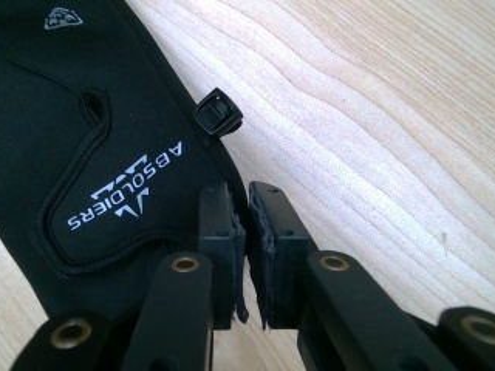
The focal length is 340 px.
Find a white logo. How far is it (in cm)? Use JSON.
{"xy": [119, 197], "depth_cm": 10.6}
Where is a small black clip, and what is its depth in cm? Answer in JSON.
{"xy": [215, 113], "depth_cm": 11.0}
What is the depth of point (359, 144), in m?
0.158
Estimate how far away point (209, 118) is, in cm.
11.1
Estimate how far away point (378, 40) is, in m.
0.170
